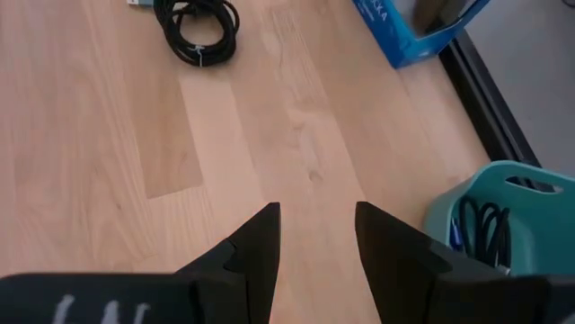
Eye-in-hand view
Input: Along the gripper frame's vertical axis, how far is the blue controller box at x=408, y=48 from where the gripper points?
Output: Up by 2.5 inches
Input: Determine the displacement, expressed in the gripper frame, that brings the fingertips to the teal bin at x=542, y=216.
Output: Right by 8.9 inches, down by 3.3 inches, forward by 5.5 inches
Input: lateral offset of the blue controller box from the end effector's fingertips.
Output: Right by 4.5 inches
